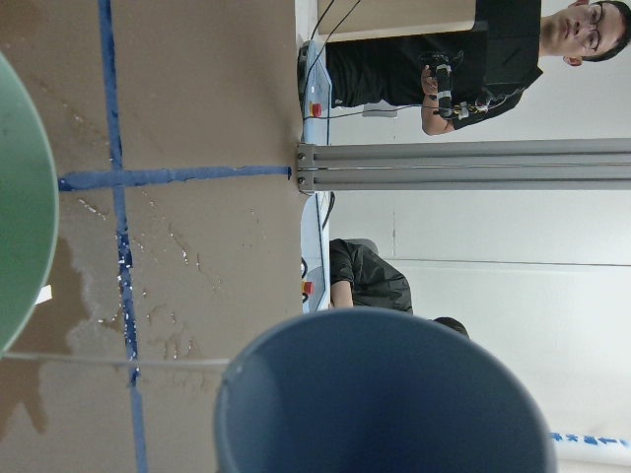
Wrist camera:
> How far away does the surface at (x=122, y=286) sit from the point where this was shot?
Approximately 27.2cm.
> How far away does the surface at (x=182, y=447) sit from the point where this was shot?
Approximately 34.5cm.
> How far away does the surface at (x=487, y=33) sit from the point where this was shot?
Approximately 113.4cm.
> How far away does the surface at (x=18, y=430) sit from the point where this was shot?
Approximately 20.3cm.
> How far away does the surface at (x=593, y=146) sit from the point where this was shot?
Approximately 54.2cm.
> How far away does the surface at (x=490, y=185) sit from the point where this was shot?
Approximately 57.1cm.
